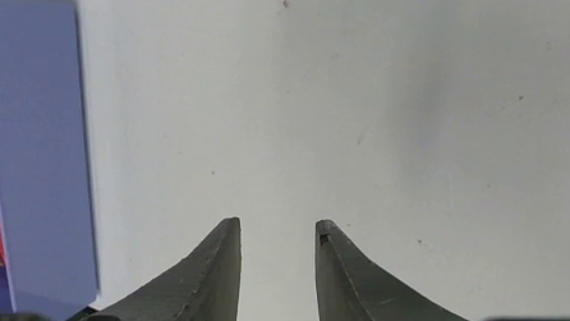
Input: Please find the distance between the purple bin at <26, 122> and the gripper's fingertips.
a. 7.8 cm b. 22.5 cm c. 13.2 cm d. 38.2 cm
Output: b. 22.5 cm
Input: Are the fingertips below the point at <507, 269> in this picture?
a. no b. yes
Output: a. no
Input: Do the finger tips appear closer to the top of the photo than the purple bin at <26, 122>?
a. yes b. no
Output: b. no
